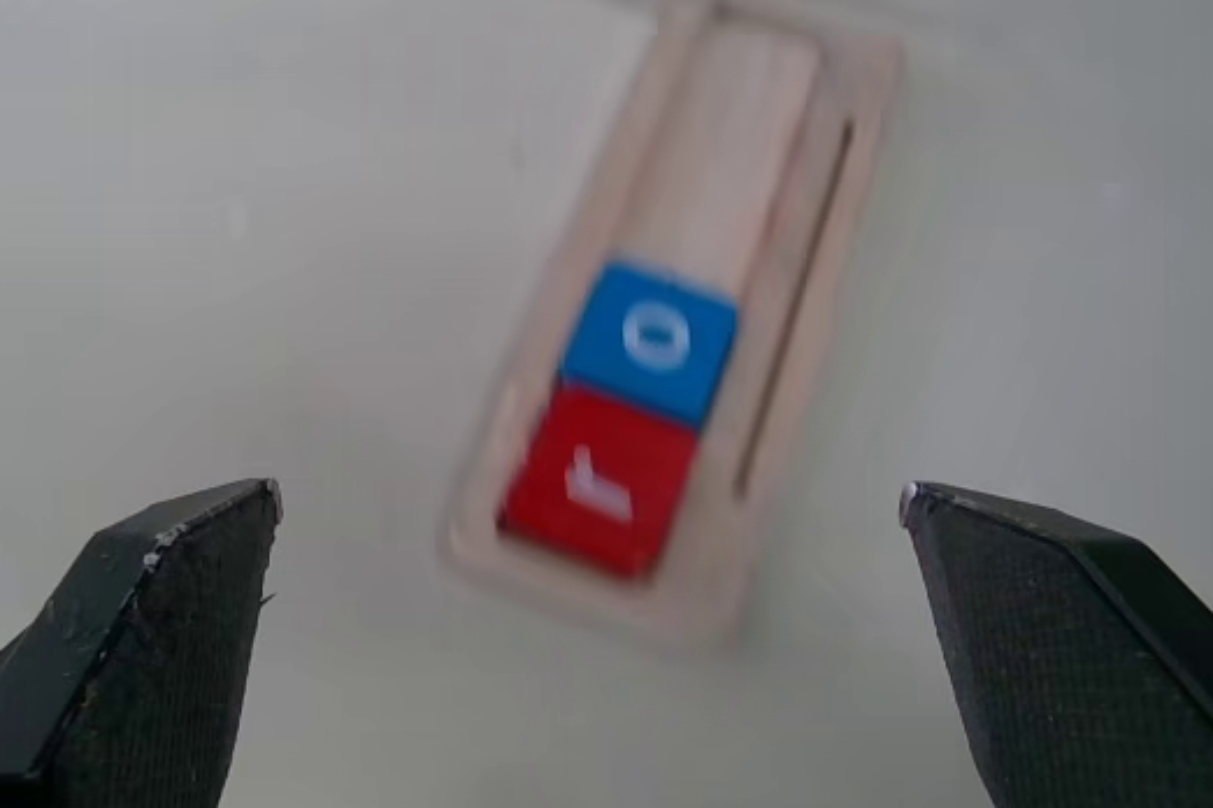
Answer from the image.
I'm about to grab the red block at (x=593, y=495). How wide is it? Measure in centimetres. 3.1 cm
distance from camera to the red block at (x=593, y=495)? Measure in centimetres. 17.9 cm
